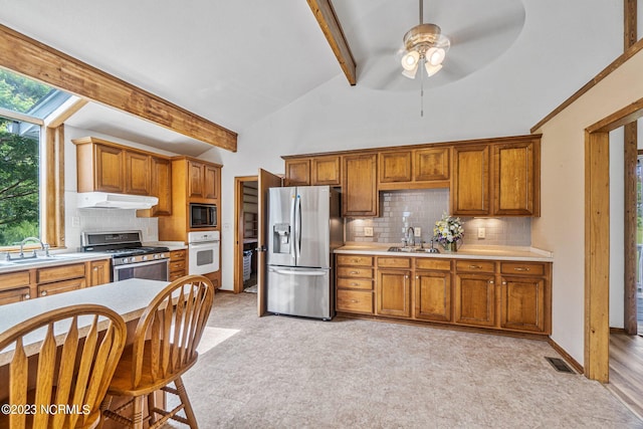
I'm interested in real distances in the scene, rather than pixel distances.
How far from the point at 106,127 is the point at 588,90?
17.6 feet

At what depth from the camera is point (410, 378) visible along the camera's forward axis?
2.35 meters

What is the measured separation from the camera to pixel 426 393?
2152 mm

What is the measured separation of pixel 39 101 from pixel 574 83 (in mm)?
6214

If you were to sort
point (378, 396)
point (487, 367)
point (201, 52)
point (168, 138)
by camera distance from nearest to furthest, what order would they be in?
point (378, 396) → point (487, 367) → point (201, 52) → point (168, 138)

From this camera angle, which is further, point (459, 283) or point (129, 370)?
point (459, 283)

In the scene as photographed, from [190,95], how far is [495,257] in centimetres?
422

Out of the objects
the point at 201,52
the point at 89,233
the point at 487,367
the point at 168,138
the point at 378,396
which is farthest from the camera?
the point at 168,138

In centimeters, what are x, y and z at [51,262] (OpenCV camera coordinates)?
(-271, 48, 282)

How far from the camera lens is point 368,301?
361 cm

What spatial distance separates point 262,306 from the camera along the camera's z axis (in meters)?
3.79

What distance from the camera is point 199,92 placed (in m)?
3.68

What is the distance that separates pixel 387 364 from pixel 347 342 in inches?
22.2

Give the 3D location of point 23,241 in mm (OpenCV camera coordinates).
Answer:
(-3139, 286, 2957)

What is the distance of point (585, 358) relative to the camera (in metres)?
2.35

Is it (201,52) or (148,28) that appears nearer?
(148,28)

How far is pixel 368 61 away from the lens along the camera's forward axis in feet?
13.3

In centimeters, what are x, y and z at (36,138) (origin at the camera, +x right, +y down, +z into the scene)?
(-345, -93, 340)

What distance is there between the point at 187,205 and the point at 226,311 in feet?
5.79

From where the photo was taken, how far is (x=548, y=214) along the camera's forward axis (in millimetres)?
3064

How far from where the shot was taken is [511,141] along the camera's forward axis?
3.32 metres

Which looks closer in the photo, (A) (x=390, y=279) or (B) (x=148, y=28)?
(B) (x=148, y=28)

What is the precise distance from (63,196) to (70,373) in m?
3.58
